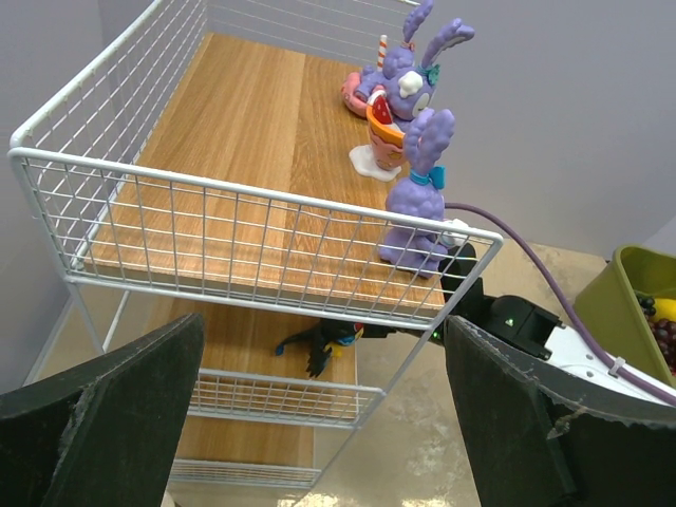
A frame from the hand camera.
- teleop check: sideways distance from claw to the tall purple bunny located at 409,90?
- right by 4.8 cm
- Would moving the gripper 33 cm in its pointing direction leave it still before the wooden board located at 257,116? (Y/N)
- N
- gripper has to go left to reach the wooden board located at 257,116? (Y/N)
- Y
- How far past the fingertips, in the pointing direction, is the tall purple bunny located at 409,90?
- 15.7 cm
